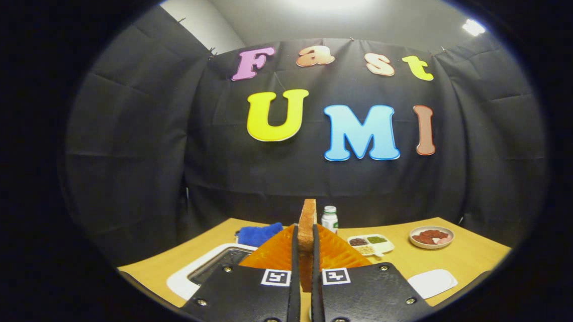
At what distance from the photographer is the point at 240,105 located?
0.835 metres

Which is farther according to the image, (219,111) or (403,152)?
(219,111)

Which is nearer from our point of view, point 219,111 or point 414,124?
point 414,124

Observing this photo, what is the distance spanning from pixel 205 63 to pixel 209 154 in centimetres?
81.0

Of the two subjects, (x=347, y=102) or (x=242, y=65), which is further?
(x=242, y=65)

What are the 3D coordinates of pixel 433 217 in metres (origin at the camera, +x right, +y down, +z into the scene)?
(0.791, 0.364, 0.574)

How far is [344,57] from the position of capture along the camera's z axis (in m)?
0.733

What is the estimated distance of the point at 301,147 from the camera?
74.7 cm

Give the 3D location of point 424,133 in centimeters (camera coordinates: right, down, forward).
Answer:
(68.8, -16.4, 60.4)

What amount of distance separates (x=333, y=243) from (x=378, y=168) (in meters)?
0.680

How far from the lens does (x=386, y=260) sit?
34.6cm

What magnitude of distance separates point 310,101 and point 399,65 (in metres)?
0.654

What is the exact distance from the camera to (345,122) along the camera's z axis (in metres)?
0.705

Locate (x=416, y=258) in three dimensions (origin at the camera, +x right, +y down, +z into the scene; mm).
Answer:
(396, 360, 296)

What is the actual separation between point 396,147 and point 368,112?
23.4 centimetres

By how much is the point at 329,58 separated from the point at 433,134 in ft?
2.478

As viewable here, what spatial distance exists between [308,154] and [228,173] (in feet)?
1.382

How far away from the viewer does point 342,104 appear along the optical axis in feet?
2.342

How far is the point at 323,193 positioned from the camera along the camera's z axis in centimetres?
71.4

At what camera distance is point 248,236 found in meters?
0.457

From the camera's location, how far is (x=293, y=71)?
79.7 centimetres
